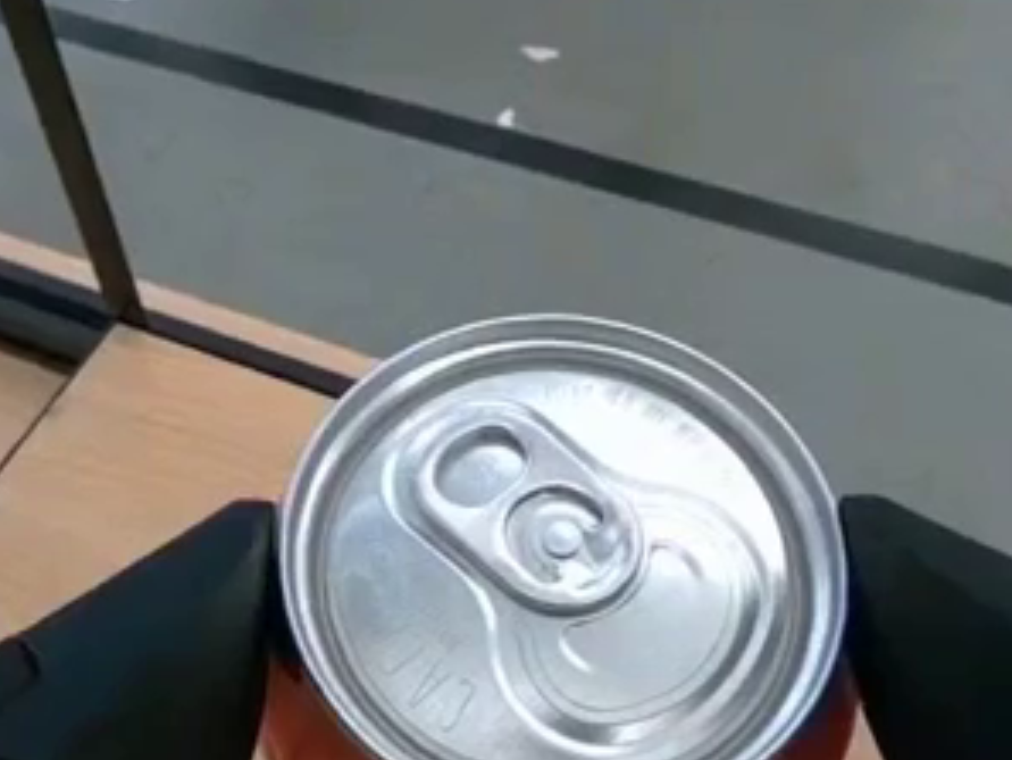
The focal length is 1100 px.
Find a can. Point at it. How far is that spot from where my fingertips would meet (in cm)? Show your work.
Where the fingertips would meet: pixel (573, 535), depth ≈ 10.9 cm
Can: pixel (560, 720), depth ≈ 9.8 cm
Ahead = object depth - fingertip depth = 9.8 - 10.9 = -1.1 cm
Right of the fingertips ≈ -0.2 cm
Down from the fingertips ≈ 1.5 cm
Distance = √(ahead² + right² + down²) = √((-1.1)² + (-0.2)² + 1.5²) = 1.9 cm
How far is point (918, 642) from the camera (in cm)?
9.0
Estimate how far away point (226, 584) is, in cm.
8.6
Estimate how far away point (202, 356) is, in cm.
27.3
